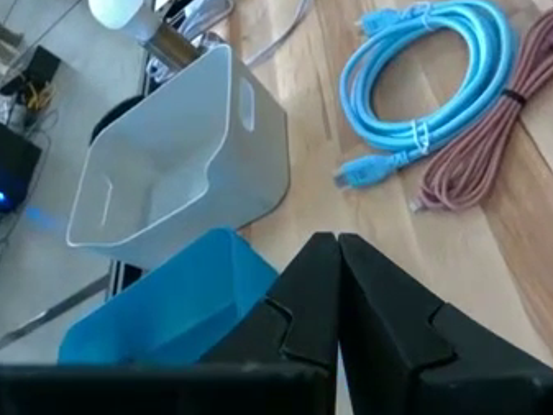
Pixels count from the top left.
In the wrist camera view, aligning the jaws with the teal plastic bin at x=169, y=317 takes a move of 11.0 centimeters to the left and 19.2 centimeters down.
